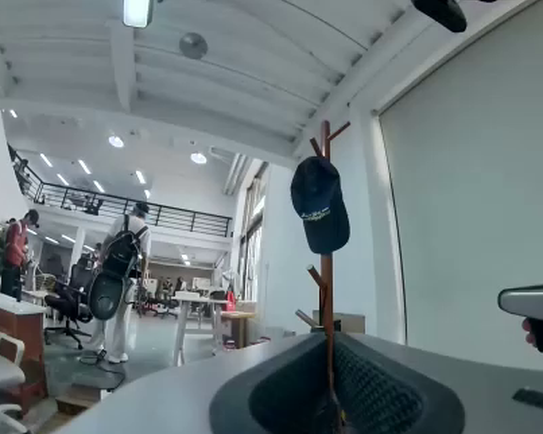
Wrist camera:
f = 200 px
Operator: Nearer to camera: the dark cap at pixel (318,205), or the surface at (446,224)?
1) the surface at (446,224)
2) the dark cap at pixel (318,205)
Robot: 2
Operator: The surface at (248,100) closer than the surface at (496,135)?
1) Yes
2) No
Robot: 2
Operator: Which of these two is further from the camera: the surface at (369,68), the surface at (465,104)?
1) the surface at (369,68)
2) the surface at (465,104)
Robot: 1
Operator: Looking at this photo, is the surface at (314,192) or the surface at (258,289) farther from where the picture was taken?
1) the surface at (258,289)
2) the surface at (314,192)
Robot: 1
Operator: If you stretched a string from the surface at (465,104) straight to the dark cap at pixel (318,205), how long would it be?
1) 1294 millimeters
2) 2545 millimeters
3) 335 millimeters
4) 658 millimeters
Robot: 1
